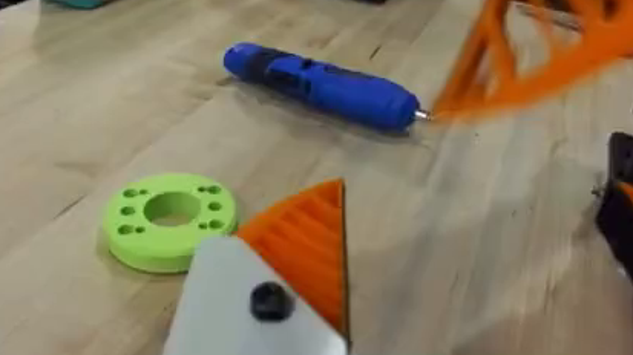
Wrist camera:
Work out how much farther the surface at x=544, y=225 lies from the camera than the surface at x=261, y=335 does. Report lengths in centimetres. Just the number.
31.4
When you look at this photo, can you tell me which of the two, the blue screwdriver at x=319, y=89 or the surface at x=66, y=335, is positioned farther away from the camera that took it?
blue screwdriver at x=319, y=89
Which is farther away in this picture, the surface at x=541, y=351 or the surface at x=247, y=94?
surface at x=247, y=94
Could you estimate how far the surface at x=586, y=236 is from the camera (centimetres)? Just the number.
43.3
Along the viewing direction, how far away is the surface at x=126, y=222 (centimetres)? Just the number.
37.8
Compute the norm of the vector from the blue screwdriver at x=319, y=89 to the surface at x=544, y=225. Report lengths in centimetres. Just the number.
23.9
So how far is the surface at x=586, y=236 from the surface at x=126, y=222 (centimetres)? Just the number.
34.4
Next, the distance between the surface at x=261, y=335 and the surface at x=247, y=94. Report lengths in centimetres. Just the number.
46.6
